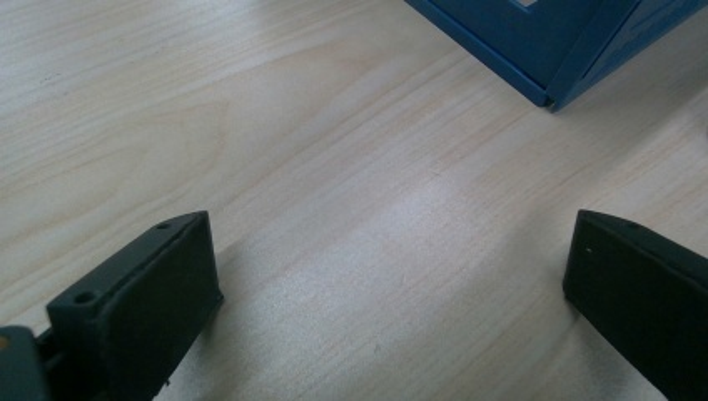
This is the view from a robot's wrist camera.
The distance from the camera to the file rack @ <568, 45> is 10.6 centimetres.
Between the surface at <424, 348> and the surface at <281, 171>, the one lying at greater depth is the surface at <281, 171>.
The range from the camera to the surface at <359, 45> is 14.0 centimetres.
The surface at <498, 34> lies at roughly 12.5 centimetres from the camera.
